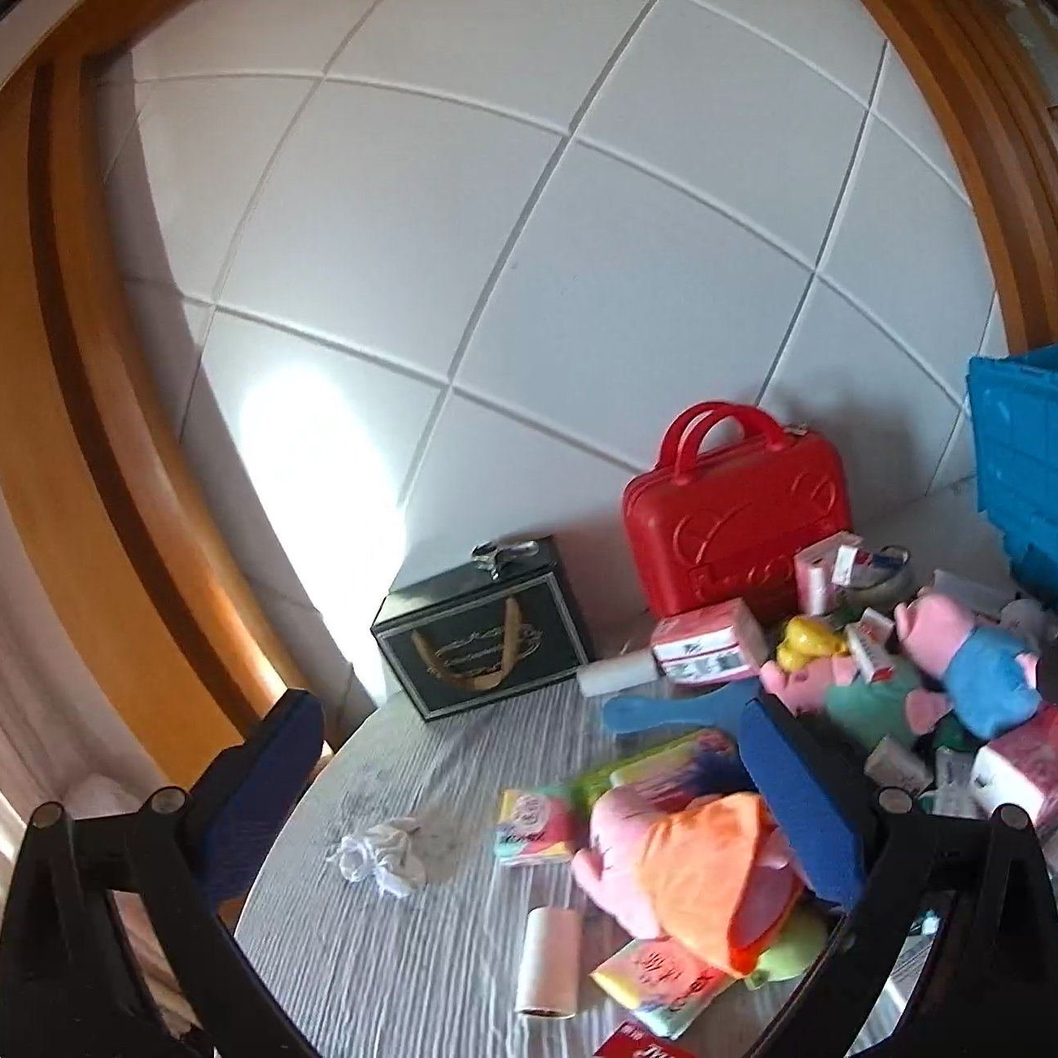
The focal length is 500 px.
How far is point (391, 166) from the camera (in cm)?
54.4
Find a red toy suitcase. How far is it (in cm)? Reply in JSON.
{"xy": [732, 529], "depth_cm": 55.5}
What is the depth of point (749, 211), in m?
0.566
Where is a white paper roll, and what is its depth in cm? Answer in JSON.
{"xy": [549, 960], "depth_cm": 29.6}
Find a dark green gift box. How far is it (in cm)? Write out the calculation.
Pixel: (480, 635)
Edge pixels: (386, 661), (572, 596)
Size in the image = √((572 - 386)² + (661 - 596)²) = 197 px
Physical size ≈ 27.7 cm
Depth = focal length × physical size / size in the image = 500 × 27.7 / 197 = 70.3 cm
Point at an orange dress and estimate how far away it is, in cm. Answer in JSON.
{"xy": [700, 879], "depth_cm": 25.2}
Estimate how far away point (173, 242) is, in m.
0.555
